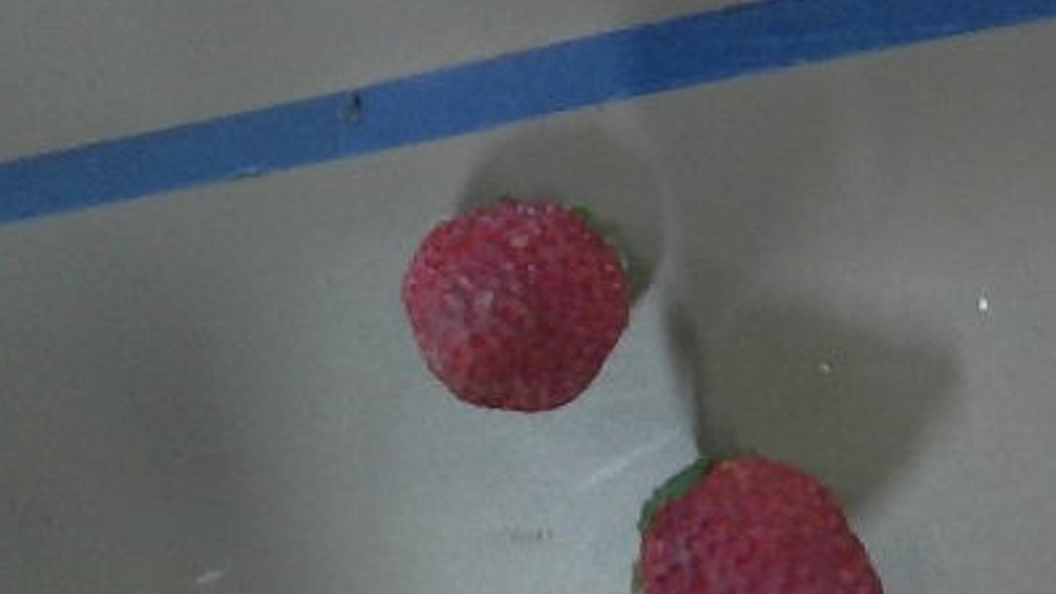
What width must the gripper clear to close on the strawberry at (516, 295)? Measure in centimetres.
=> 3.0 cm.
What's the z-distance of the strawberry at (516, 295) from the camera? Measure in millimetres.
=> 162 mm.
